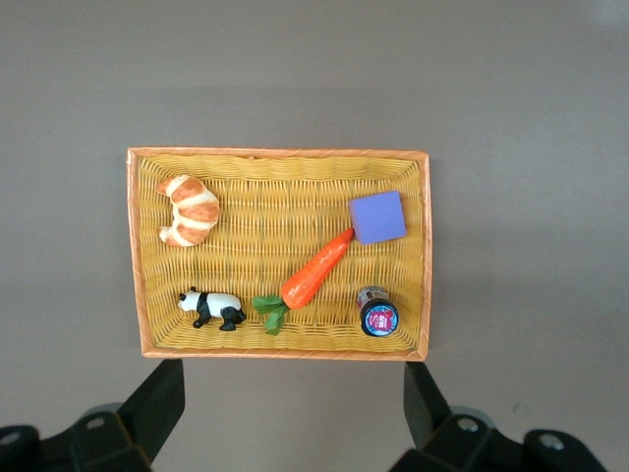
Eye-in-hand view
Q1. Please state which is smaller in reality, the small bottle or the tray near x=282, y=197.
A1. The small bottle

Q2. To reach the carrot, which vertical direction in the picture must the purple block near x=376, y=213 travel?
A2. Down

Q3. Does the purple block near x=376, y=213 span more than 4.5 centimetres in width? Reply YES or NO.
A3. YES

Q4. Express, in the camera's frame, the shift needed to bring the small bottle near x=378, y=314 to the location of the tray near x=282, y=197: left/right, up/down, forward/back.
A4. Left: 12.9 centimetres, up: 15.7 centimetres, forward: 7.2 centimetres

